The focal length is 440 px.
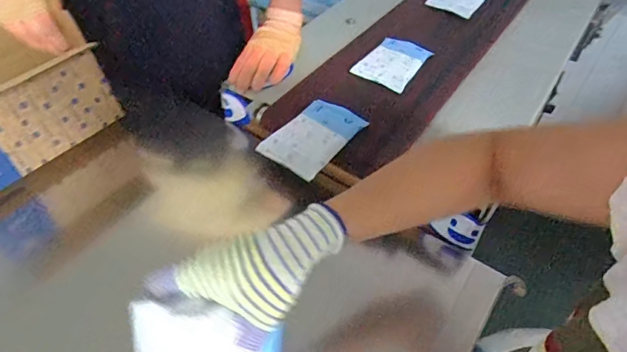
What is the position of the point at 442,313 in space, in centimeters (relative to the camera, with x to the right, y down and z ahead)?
(19.0, 20.3, 64.0)

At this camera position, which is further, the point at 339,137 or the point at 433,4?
the point at 433,4

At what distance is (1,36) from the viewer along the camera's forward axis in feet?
2.02

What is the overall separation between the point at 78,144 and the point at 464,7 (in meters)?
0.75

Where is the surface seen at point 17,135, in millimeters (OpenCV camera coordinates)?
(-393, -54, 598)

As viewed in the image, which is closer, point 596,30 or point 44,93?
point 44,93

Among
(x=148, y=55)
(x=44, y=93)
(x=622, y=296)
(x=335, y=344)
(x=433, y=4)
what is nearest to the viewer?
(x=622, y=296)

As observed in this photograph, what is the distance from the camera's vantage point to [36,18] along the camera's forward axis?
2.033 feet

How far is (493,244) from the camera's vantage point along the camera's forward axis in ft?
1.80

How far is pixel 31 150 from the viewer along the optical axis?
0.62 meters

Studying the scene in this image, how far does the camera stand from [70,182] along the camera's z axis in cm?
70.0

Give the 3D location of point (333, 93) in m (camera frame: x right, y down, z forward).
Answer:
(0.033, -0.137, 0.722)

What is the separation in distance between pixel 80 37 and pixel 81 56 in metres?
0.03

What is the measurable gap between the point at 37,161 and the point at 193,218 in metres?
0.44

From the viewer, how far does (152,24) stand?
0.72m

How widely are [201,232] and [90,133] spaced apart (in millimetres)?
442

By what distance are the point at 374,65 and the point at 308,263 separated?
0.43 meters

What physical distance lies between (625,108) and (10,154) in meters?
1.68

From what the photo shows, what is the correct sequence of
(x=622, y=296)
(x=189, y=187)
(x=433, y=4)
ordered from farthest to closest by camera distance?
1. (x=189, y=187)
2. (x=433, y=4)
3. (x=622, y=296)

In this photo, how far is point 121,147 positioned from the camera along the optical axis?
742 millimetres

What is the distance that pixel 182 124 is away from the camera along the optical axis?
0.85 meters

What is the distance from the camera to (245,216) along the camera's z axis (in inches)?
40.13

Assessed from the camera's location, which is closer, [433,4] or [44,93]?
[44,93]
